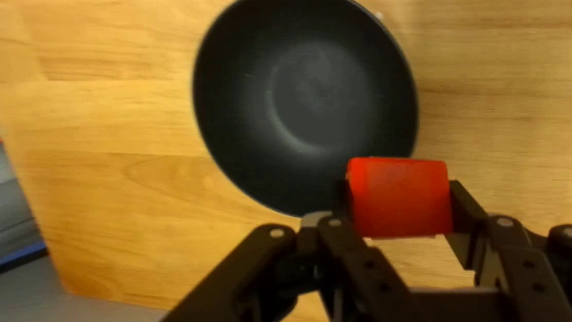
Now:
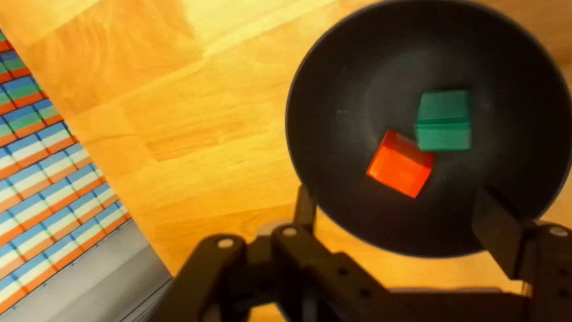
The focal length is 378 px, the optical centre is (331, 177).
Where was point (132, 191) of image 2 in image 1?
[6, 104]
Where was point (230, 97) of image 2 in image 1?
[145, 36]
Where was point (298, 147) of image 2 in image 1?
[199, 93]
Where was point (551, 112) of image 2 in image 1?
[404, 116]
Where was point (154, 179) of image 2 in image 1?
[37, 98]
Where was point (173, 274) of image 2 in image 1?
[30, 207]
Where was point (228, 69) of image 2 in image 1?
[149, 9]
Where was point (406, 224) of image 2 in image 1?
[279, 187]
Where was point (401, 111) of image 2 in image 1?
[299, 92]
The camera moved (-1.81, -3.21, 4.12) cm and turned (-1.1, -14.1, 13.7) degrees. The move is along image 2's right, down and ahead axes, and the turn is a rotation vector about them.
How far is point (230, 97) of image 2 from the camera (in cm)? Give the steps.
Match in image 1: (145, 36)
Lens distortion: small
Without the rotation = (145, 36) rotated by (1.1, 14.1, -13.7) degrees = (223, 75)
Disparity in y = 75 - 97 = -22 px
Pixels from centre = 75 - 177 = -102 px
Depth = (focal length · move down - pixels from centre · move ahead) / disparity = (378 · (-3.21) - (-102) · 4.12) / (-22) = (-1213.38 - (-420.24)) / (-22) = -793.14 / (-22) = 36.1 cm
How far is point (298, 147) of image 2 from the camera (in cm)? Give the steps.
Match in image 1: (199, 93)
Lens distortion: small
Without the rotation = (199, 93) rotated by (1.1, 14.1, -13.7) degrees = (280, 112)
Disparity in y = 112 - 147 = -35 px
Pixels from centre = 112 - 177 = -65 px
Depth = (focal length · move down - pixels from centre · move ahead) / disparity = (378 · (-3.21) - (-65) · 4.12) / (-35) = (-1213.38 - (-267.8)) / (-35) = -945.58 / (-35) = 27.0 cm
